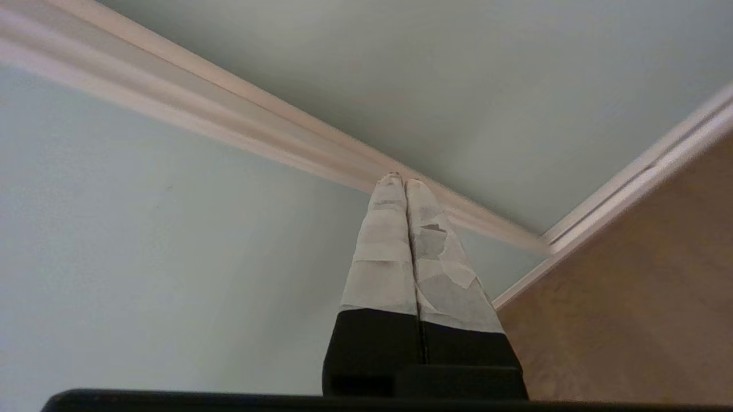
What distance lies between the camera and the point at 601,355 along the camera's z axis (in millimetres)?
803

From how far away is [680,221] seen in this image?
2.595ft

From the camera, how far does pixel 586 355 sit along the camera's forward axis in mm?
816

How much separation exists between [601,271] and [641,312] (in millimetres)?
110

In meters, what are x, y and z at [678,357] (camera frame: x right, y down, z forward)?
(0.630, 0.305, 0.738)

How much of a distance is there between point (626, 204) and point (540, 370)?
0.420 m

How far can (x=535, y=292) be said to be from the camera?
0.895 meters

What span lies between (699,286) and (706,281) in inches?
0.66

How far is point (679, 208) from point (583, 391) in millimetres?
453

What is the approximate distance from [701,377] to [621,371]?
0.423ft

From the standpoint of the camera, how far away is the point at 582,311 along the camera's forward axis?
2.754ft

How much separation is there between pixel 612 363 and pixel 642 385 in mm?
61

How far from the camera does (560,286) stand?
872 millimetres

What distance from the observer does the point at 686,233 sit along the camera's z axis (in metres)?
0.781

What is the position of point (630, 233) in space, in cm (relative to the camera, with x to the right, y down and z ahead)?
(59.7, 5.9, 83.0)

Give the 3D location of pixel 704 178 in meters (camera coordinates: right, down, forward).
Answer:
(0.728, -0.063, 0.789)

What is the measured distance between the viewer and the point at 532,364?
861 mm

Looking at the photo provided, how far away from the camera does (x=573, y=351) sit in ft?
2.721
